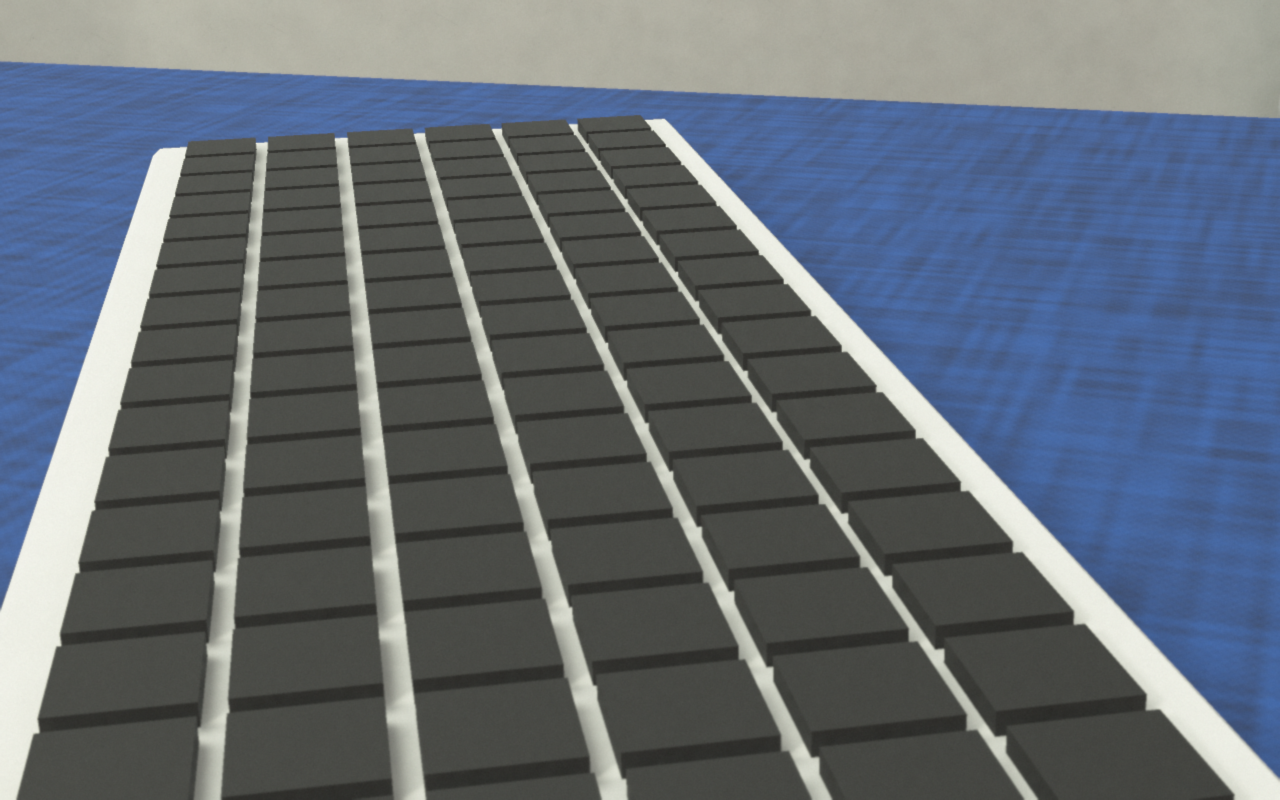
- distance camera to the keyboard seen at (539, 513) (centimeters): 24.2
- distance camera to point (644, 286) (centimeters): 32.7
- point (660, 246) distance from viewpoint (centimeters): 35.9
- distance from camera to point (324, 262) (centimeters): 34.6
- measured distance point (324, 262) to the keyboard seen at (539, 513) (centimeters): 12.1
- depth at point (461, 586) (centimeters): 21.5
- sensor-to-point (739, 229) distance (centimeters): 36.1
